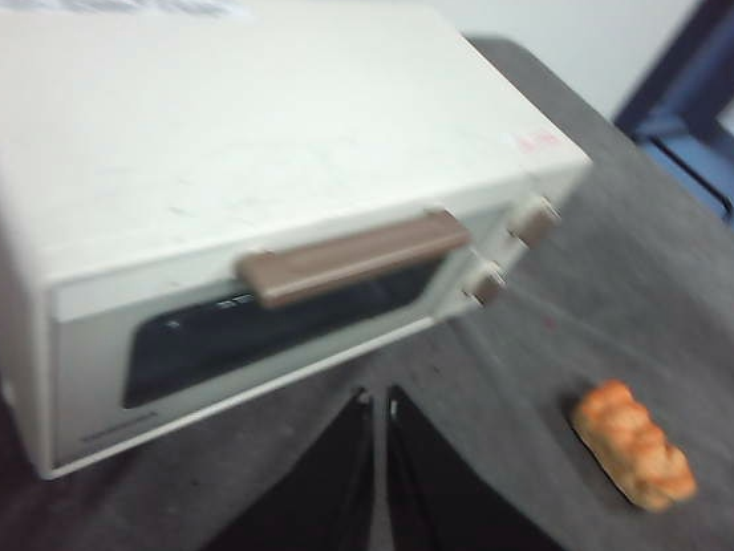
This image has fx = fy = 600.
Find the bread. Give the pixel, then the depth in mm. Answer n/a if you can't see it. [635, 446], 483 millimetres
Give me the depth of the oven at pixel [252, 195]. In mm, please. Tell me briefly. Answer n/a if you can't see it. The depth is 284 millimetres.
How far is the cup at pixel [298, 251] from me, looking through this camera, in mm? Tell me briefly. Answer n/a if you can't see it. n/a
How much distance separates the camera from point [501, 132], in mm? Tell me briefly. 408 millimetres from the camera.
